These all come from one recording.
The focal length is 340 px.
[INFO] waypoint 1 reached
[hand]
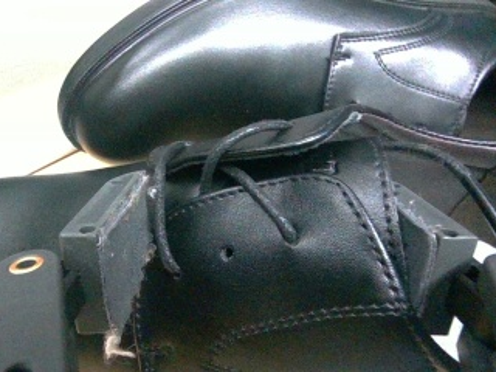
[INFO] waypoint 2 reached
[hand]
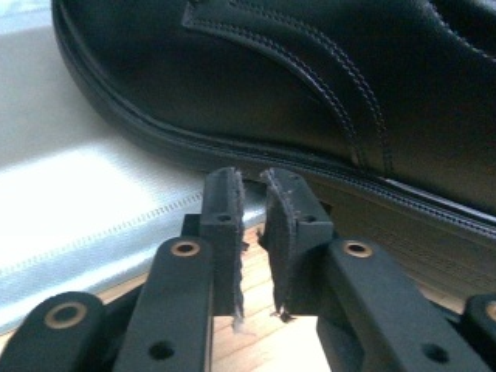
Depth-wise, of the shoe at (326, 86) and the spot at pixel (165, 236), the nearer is the shoe at (326, 86).
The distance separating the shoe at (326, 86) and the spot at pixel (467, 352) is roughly 8.9 cm.
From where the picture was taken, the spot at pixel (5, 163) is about 16.5 cm away.
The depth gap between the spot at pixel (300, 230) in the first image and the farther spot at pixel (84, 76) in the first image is 7.5 cm.
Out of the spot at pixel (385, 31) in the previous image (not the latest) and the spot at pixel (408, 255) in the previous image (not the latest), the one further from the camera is the spot at pixel (385, 31) in the previous image (not the latest).
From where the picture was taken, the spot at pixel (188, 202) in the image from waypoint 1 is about 8.7 cm away.
